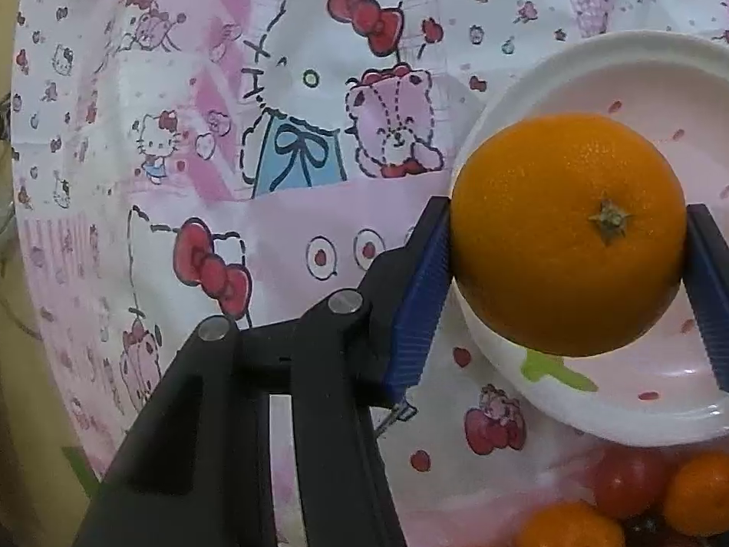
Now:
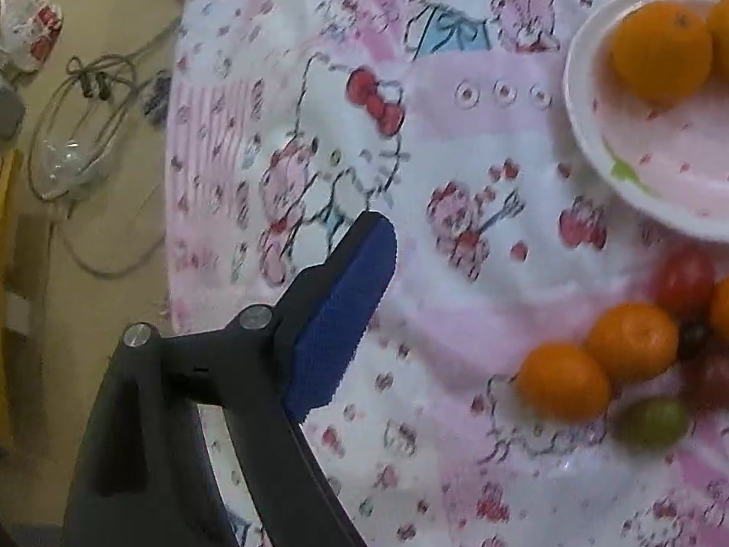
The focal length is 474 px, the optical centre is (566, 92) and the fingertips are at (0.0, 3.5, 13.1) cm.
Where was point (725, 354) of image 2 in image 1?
[682, 542]
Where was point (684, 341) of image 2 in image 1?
[632, 534]
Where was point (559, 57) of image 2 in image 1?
[442, 182]
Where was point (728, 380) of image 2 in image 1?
out of view
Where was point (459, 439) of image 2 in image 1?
out of view
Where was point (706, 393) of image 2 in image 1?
out of view
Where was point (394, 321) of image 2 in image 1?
[297, 537]
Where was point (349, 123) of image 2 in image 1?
[185, 307]
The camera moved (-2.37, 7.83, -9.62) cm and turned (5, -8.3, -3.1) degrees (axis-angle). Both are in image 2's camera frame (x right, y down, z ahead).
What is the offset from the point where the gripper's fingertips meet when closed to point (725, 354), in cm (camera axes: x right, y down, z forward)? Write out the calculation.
In image 1: (682, 542)
Lens distortion: too large to triangulate
Depth by eye ≈ 20.4 cm
Right of the camera ≈ 8.1 cm
Down from the camera ≈ 13.3 cm
Offset = (right, down, depth) − fingertips = (8.1, 13.3, 20.4) − (0.0, 3.5, 13.1) = (8.1, 9.8, 7.3) cm
If I closed now, would that point be between the fingertips? no
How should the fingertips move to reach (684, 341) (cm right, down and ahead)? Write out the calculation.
In image 1: (632, 534)
Lens distortion: too large to triangulate
Depth by eye ≈ 20.8 cm
Right of the camera ≈ 5.9 cm
Down from the camera ≈ 12.5 cm
Offset = (right, down, depth) − fingertips = (5.9, 12.5, 20.8) − (0.0, 3.5, 13.1) = (5.9, 9.0, 7.7) cm
If I closed now, would that point be between the fingertips? no
